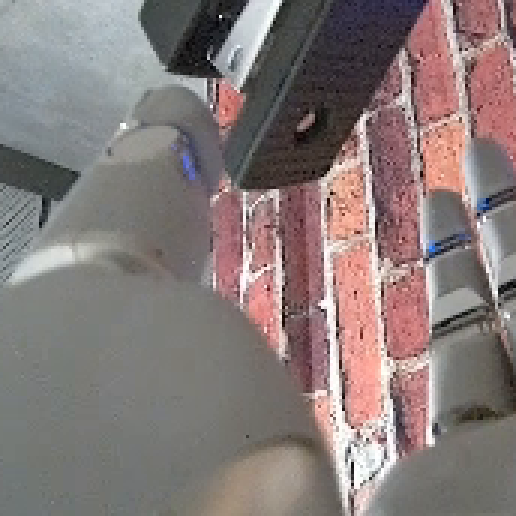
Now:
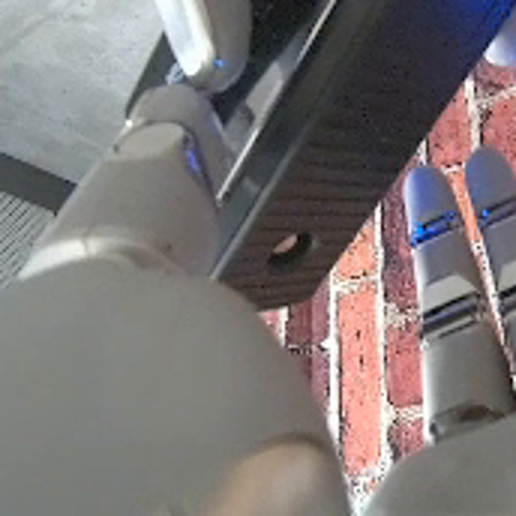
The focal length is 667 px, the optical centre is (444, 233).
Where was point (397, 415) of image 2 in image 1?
[397, 368]
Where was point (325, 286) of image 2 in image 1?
[319, 247]
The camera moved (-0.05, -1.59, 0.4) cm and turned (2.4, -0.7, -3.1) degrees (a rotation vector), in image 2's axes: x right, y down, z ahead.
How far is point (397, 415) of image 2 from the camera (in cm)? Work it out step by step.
In image 1: (397, 368)
Lens distortion: small, but non-square pixels can throw off triangulation
Estimated depth: about 67.7 cm
